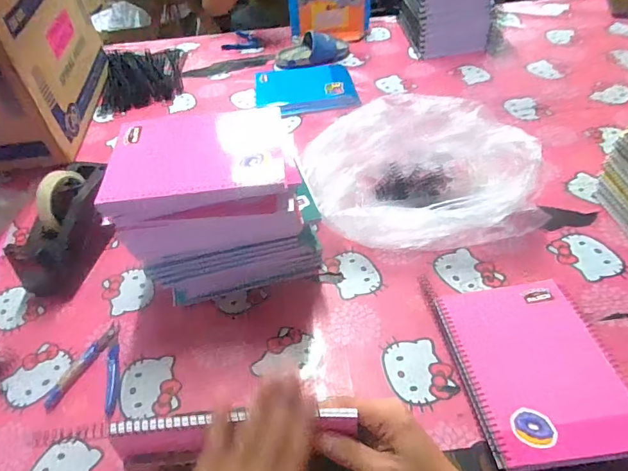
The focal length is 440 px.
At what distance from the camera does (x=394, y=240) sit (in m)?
0.620

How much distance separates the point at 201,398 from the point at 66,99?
0.684m

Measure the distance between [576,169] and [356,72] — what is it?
1.663ft

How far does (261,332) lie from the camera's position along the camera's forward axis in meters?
0.574

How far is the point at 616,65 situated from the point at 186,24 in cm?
218.7

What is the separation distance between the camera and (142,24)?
2.334 m

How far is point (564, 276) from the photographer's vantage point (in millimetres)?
616

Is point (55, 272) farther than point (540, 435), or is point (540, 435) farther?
point (55, 272)

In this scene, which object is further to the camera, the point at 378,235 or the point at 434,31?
the point at 434,31

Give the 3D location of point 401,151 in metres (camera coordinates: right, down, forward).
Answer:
(0.137, -0.133, 0.714)

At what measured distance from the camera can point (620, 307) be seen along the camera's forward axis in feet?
1.923

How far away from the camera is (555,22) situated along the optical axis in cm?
114.7

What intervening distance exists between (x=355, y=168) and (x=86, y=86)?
677mm

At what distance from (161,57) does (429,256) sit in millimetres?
894

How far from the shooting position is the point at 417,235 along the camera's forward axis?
60.9 centimetres

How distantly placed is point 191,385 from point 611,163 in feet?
2.216

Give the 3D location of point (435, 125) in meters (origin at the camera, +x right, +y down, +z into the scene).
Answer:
(0.182, -0.166, 0.683)

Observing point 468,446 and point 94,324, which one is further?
point 94,324

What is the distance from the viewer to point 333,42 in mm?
1058

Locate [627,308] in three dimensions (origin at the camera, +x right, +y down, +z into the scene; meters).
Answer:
(0.389, 0.091, 0.585)

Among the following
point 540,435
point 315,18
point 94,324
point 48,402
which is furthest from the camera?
point 315,18

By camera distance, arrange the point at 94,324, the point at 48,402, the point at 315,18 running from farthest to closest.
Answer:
the point at 315,18, the point at 94,324, the point at 48,402

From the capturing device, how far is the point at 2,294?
627 mm
